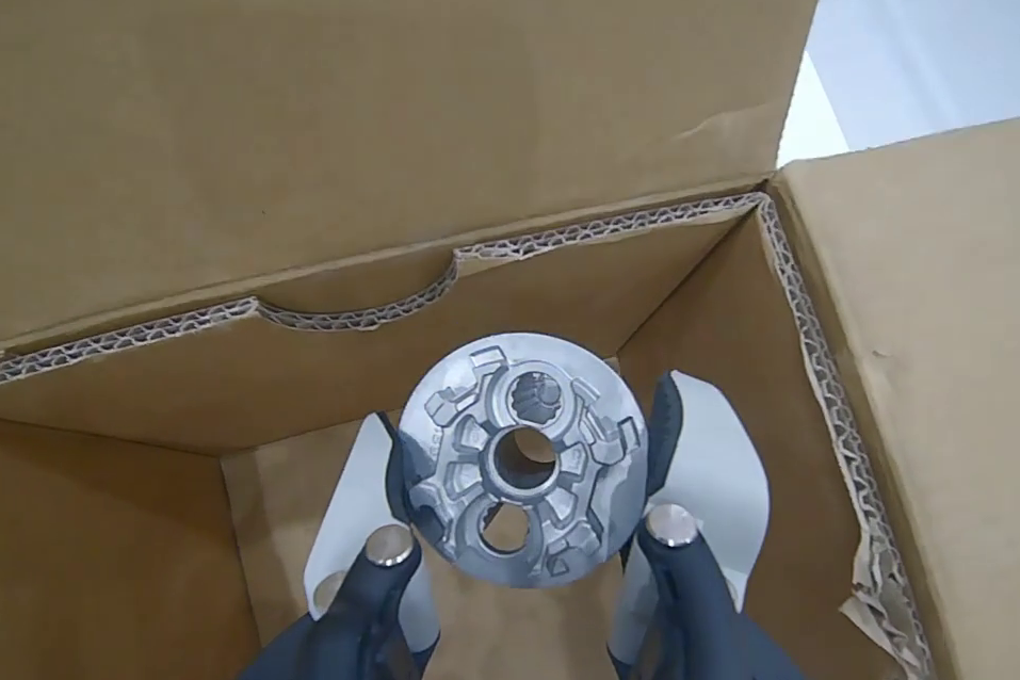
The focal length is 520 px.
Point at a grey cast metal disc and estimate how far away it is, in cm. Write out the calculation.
Location: (582, 503)
Edges: (511, 334), (542, 587)
Size in pixels = sqrt((542 - 511)**2 + (587 - 334)**2) = 255 px
Physical size ~ 5.5 cm
Distance from the camera = focal length * physical size / size in pixels = 520 * 5.5 / 255 = 11.2 cm
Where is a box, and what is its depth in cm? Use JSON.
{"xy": [236, 128], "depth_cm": 10.3}
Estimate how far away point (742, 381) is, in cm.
17.7
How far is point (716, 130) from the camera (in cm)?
13.7
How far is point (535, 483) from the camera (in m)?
0.111
